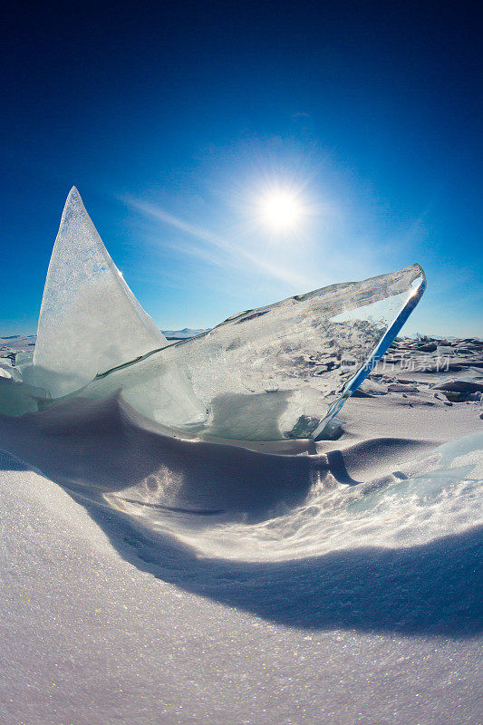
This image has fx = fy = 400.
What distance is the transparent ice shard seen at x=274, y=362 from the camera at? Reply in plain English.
The distance from the camera to the transparent ice shard seen at x=274, y=362 is 129.2 cm.
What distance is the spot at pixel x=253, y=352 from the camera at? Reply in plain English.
The distance from the camera to the spot at pixel x=253, y=352 is 128.0 cm.
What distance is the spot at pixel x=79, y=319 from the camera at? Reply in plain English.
The distance from the camera to the spot at pixel x=79, y=319 is 143.6 cm.
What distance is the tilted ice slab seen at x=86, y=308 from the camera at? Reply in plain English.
The distance from the camera to the tilted ice slab seen at x=86, y=308 is 144.5 cm.
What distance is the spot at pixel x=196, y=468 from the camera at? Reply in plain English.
The distance from the camera to the spot at pixel x=196, y=468 is 114.9 cm.
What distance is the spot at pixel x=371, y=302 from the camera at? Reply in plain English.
The distance from the camera to the spot at pixel x=371, y=302 is 124.3 cm.
